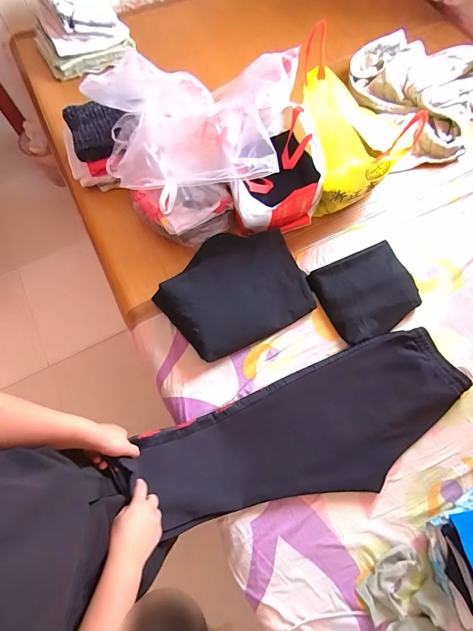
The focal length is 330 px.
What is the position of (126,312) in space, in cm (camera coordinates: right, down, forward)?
(-34.6, -0.8, 103.3)

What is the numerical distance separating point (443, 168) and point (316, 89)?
1.808ft

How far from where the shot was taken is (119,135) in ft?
3.375

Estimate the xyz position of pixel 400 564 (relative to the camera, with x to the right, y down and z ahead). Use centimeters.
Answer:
(37.2, 56.5, 74.3)

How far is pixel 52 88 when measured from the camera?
1.330 meters

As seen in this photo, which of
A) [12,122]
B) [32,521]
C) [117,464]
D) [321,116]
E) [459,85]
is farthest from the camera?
[12,122]

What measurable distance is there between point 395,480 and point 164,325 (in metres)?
0.747

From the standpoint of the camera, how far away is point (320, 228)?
43.23 inches

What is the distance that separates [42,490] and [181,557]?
4.110ft

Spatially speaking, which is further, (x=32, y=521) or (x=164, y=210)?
(x=164, y=210)

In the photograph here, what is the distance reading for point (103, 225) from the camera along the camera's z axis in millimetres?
1129

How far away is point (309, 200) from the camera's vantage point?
948 millimetres

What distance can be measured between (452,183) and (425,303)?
490 millimetres

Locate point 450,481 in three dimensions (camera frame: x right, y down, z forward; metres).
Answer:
(0.542, 0.421, 0.828)

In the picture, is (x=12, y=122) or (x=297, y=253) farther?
(x=12, y=122)

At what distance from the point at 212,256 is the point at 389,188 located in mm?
684

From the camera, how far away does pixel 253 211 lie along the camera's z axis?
3.043ft

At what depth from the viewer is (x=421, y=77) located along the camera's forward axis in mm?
1205

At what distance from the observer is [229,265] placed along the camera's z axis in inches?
37.17

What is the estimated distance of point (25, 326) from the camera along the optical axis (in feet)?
5.509

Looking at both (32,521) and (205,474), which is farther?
(205,474)

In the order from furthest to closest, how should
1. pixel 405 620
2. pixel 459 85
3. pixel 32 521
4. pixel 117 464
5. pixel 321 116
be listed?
pixel 459 85 → pixel 321 116 → pixel 405 620 → pixel 117 464 → pixel 32 521

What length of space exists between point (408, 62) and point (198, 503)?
167.6cm
